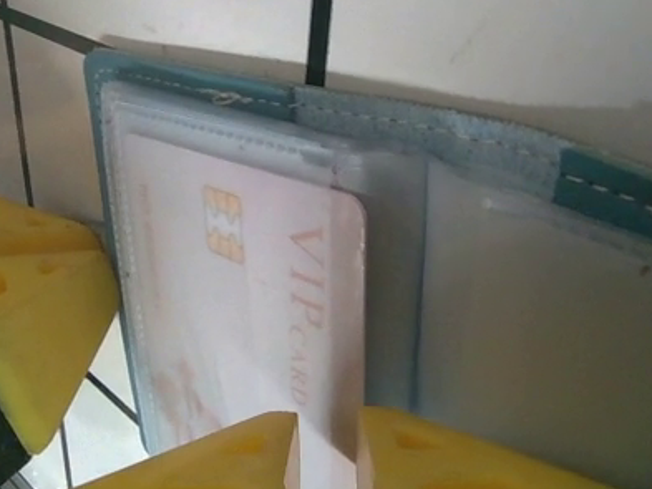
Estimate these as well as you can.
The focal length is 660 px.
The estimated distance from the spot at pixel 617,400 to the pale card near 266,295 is 5 centimeters.
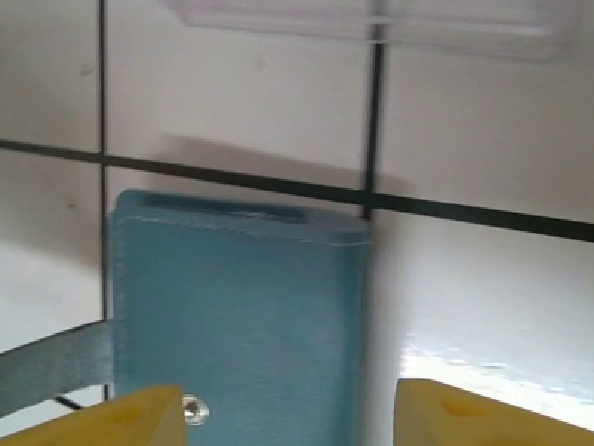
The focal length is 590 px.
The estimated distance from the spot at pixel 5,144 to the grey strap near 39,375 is 11 centimeters.
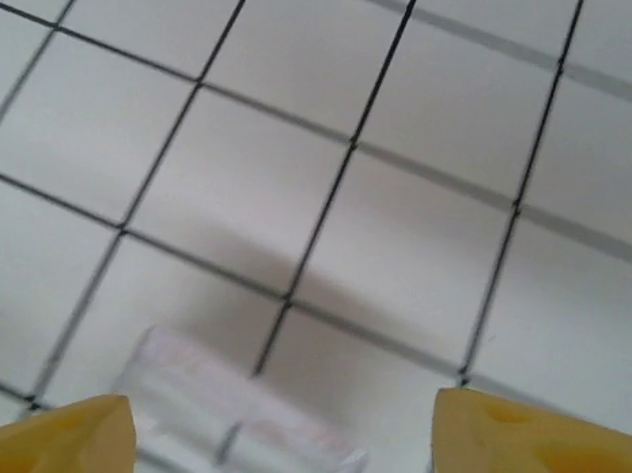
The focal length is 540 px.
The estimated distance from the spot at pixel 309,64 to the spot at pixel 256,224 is 11 centimeters.
